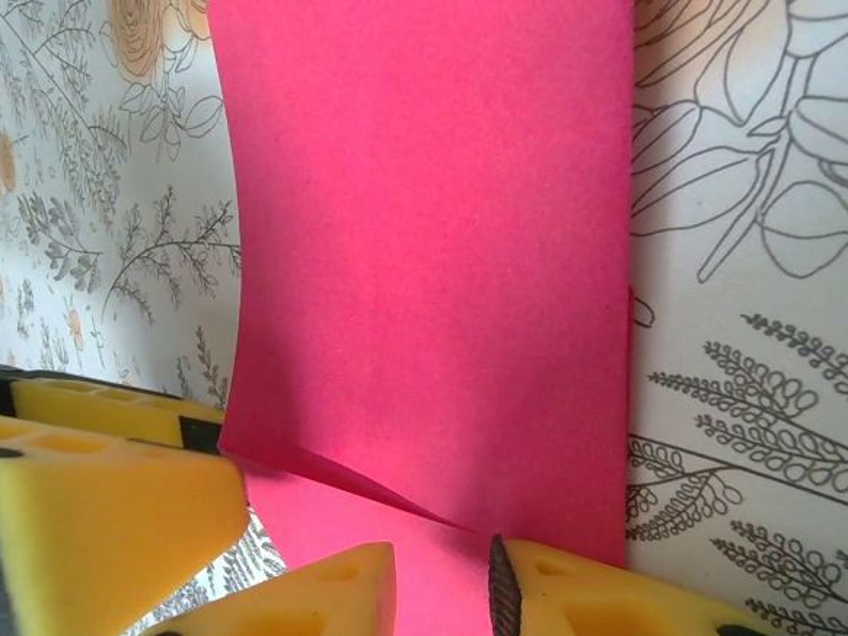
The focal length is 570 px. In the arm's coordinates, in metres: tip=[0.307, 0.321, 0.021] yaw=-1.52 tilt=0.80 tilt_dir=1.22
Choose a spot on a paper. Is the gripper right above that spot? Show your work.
Paper: pixel (437, 262)
Going straight down, the gripper lands at: (470, 552)
Error right in the image ≈ -0.005 m
Error up in the image ≈ 0.049 m
Image right, in the arm's axes = (cos(yaw), sin(yaw)) = (cos(-1.52), sin(-1.52)) = (0.051, -0.999)
Image up, in the arm's axes = (-sin(yaw), cos(yaw)) = (0.999, 0.051)
Move = error right * image right + error up * image up = -0.005 * (0.051, -0.999) + 0.049 * (0.999, 0.051) = (0.049, 0.007) m
Goal = tip + move = (0.307, 0.321) + (0.049, 0.007) = (0.356, 0.328) m
Length of the move = sqrt(0.049^2 + 0.007^2) = 0.049 m
Lined up (within 0.02 m)? 0.049 >= 0.02, so no
